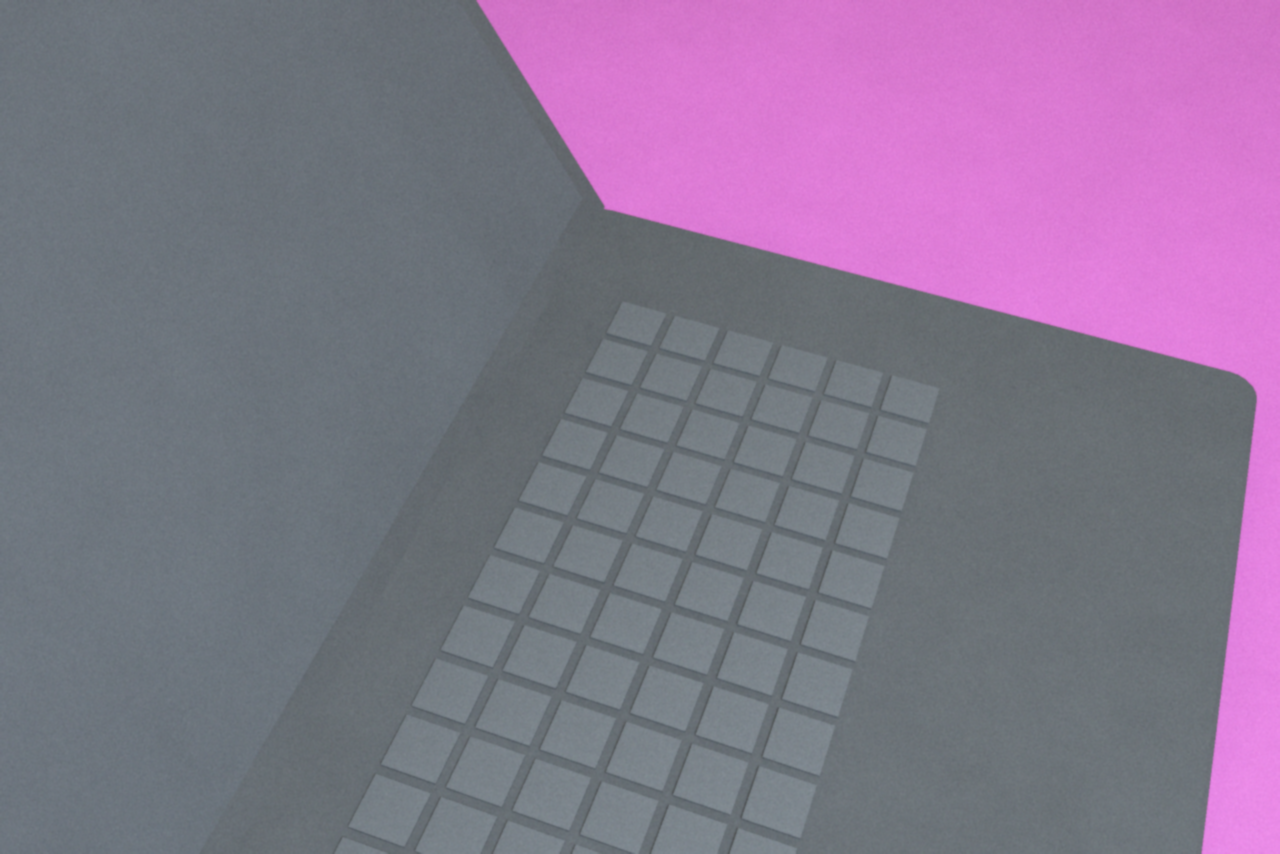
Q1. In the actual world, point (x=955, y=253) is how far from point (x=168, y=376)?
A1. 0.297 meters.

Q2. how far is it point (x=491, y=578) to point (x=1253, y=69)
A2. 0.408 meters.

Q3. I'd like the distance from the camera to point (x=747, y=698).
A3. 0.417 meters.

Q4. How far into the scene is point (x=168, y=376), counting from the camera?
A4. 0.384 meters.

